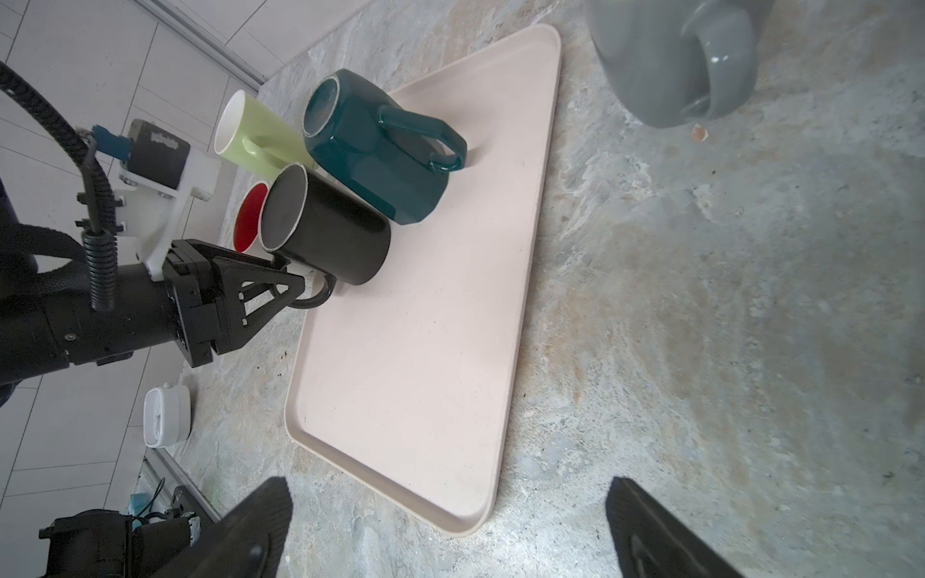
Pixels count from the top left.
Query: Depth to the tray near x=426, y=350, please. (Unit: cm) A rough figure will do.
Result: 29 centimetres.
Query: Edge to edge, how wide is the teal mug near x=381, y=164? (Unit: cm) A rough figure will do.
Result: 7 centimetres.
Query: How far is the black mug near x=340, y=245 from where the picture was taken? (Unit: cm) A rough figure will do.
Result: 31 centimetres.
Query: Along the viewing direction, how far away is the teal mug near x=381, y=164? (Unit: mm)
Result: 268 millimetres.
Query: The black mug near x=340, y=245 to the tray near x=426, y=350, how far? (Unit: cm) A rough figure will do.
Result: 13 centimetres.
